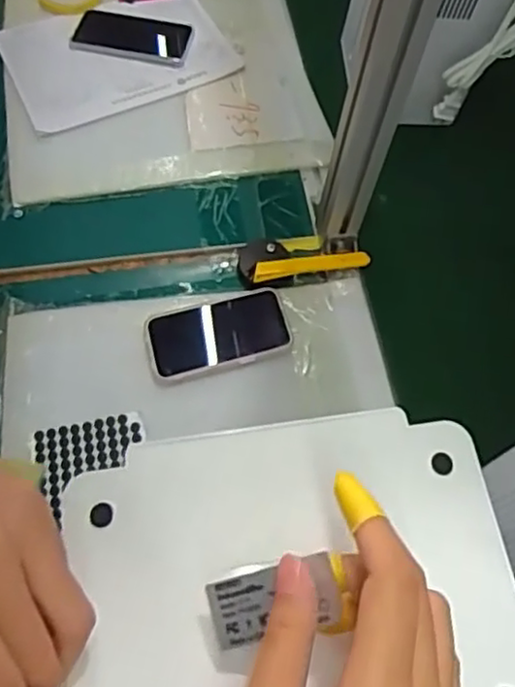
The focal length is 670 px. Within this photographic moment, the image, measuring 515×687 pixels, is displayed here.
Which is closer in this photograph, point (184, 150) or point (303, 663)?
point (303, 663)

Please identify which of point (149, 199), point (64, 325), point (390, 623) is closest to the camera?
point (390, 623)

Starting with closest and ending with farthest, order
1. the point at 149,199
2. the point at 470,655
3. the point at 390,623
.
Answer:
the point at 390,623 < the point at 470,655 < the point at 149,199

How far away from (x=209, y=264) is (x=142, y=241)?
0.280 feet

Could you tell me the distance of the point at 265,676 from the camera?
0.249 m

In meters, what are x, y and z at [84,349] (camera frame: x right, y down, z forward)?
(-0.183, 0.004, 0.718)

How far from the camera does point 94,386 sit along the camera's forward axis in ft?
2.311

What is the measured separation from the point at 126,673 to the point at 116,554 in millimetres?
44

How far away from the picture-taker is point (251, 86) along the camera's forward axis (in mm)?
874

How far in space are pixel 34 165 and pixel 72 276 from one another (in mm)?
158

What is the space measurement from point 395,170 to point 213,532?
637 millimetres

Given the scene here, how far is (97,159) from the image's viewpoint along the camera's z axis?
81.2 centimetres

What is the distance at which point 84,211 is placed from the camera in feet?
2.587

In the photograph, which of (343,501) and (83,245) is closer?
(343,501)

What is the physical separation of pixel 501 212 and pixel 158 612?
67.5 cm

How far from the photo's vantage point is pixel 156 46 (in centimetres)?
89.4

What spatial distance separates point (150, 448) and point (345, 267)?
47.5cm

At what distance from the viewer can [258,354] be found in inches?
28.34

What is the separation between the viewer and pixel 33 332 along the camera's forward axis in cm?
72.4

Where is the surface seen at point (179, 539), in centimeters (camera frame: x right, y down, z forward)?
(-3.4, 8.4, 31.1)

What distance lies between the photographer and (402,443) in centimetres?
33.0

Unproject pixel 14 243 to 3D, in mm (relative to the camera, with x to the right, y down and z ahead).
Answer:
(-282, -118, 766)
